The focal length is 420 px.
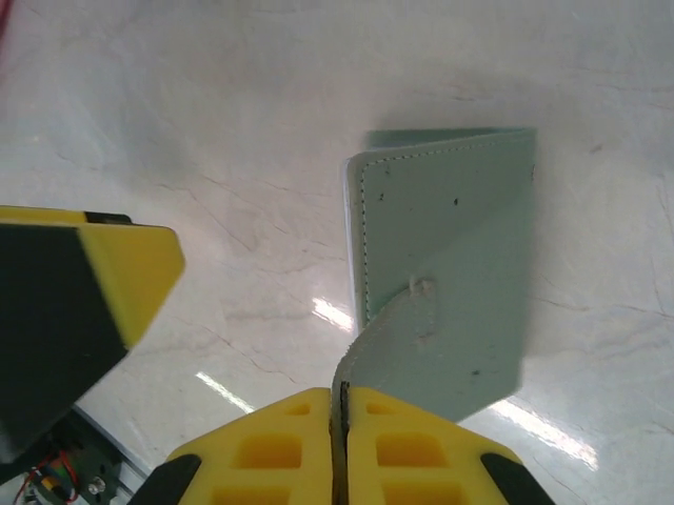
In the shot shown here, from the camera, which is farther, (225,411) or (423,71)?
(225,411)

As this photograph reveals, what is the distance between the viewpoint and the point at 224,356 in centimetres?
27.4

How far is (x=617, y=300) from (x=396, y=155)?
0.386ft

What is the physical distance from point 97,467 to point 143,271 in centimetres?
33.1

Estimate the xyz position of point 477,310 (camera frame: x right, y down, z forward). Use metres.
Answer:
(0.055, 0.021, 0.155)

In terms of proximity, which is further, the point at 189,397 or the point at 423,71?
the point at 189,397

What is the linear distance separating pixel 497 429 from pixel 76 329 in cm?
18.5

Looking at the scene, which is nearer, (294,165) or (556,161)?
(556,161)

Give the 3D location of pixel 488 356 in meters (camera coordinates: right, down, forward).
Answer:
(0.063, 0.041, 0.166)

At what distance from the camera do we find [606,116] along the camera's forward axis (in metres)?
0.157

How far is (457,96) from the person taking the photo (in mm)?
181

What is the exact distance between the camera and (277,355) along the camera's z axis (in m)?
0.253

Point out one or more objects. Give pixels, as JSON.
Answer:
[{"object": "tab clasp", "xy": [384, 337]}]

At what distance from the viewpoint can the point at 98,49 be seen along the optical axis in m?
0.278

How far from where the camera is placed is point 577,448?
18.3 cm

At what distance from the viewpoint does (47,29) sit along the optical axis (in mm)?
299

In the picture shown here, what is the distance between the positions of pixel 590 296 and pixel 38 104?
39.2cm

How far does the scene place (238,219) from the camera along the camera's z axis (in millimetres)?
248
